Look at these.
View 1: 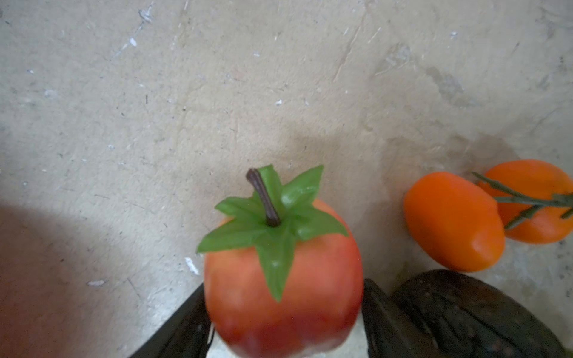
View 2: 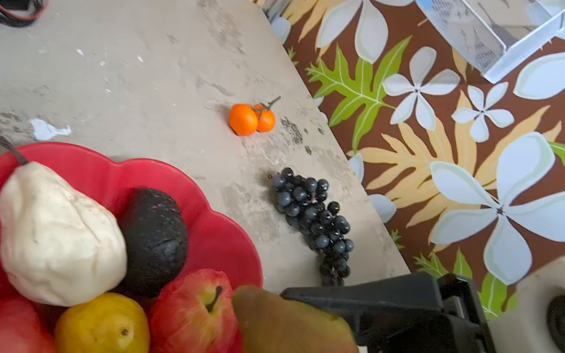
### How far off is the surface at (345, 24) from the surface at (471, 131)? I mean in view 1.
4.0 in.

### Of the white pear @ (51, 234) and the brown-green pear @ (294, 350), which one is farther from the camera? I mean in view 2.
The white pear.

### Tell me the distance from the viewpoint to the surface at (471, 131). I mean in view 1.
5.0 in.

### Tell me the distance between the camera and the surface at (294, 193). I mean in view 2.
16.8 in.

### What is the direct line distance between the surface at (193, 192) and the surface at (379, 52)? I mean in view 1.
5.2 in.

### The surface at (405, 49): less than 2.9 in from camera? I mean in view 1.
Nope.

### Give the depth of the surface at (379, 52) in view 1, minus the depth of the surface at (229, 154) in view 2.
-12.3 in.

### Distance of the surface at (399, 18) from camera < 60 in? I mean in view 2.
Yep.

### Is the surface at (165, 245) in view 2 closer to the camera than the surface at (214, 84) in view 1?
Nope.

